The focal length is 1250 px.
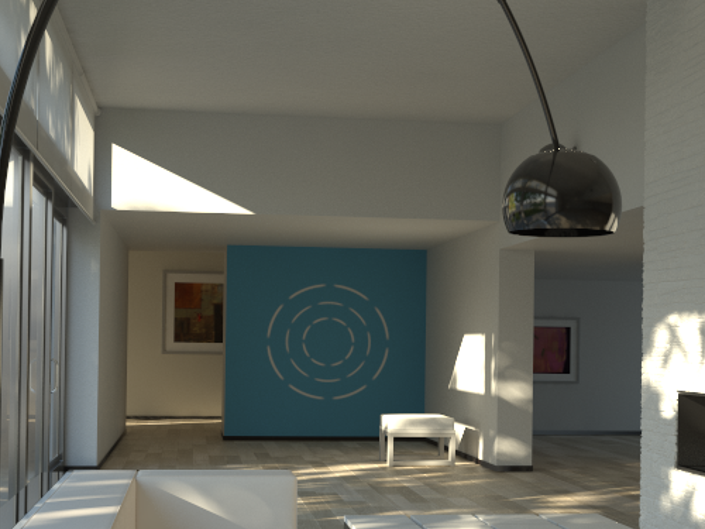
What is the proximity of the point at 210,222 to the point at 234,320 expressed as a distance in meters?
2.75

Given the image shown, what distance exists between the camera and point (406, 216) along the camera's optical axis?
10.9 metres

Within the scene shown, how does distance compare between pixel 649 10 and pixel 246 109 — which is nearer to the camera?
pixel 649 10

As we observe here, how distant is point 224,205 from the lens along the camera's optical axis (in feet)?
35.1

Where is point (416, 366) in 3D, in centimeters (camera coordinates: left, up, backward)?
(-74, -117, -1429)

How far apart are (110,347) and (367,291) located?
337cm

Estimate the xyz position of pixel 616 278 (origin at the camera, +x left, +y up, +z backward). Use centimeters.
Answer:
(-324, -17, -1527)

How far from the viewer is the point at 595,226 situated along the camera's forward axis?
2.86 metres

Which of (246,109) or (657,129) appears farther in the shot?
(246,109)

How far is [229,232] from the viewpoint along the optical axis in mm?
12498

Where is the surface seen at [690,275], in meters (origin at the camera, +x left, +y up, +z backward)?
(-1.71, -0.06, -6.31)

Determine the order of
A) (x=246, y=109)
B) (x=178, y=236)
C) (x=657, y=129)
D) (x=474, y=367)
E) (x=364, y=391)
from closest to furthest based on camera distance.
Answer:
(x=657, y=129), (x=246, y=109), (x=474, y=367), (x=178, y=236), (x=364, y=391)

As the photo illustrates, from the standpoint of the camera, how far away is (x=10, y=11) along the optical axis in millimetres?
5726

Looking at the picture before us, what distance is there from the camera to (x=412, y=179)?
35.8ft

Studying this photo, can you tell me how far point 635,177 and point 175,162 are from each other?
4433 mm

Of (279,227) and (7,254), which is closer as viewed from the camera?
(7,254)

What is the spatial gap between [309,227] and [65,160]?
13.1ft

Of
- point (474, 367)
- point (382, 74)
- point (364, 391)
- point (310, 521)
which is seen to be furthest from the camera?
point (364, 391)

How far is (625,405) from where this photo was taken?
51.5 feet

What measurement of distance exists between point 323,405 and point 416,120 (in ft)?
14.3

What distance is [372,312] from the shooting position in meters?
14.3

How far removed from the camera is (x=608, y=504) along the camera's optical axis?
867 centimetres

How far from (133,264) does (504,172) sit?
8.20 metres
